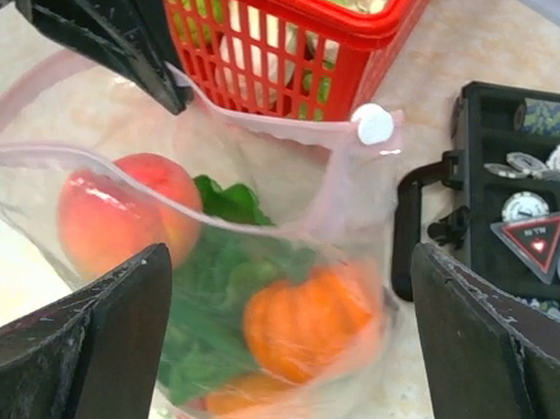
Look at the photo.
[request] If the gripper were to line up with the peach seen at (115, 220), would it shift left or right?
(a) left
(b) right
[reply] a
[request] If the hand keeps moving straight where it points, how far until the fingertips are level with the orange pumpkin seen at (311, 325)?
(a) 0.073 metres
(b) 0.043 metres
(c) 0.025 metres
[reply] b
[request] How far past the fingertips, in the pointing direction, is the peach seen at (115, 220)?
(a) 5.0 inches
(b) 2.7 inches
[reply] b
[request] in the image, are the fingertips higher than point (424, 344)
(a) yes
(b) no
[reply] a
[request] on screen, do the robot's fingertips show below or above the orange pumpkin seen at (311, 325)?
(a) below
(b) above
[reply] b
